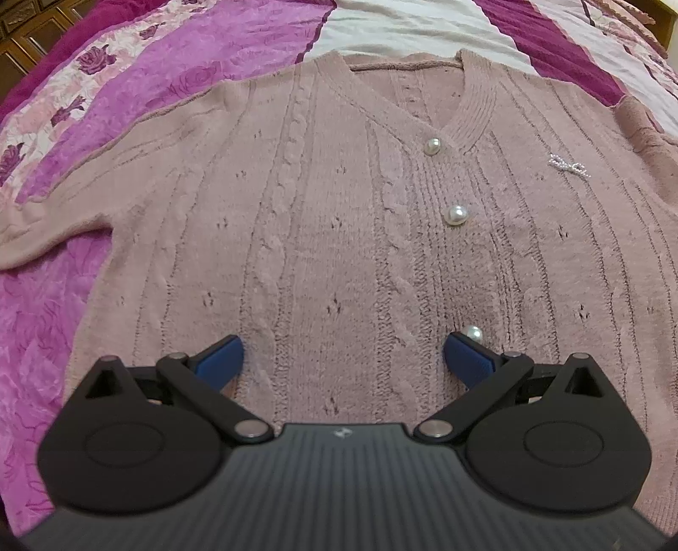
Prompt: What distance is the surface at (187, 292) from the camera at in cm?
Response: 16.3 cm.

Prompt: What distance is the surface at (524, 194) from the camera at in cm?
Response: 17.2 cm.

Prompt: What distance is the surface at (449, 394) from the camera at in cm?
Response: 12.5 cm.

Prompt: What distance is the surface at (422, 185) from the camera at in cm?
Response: 18.3 cm.

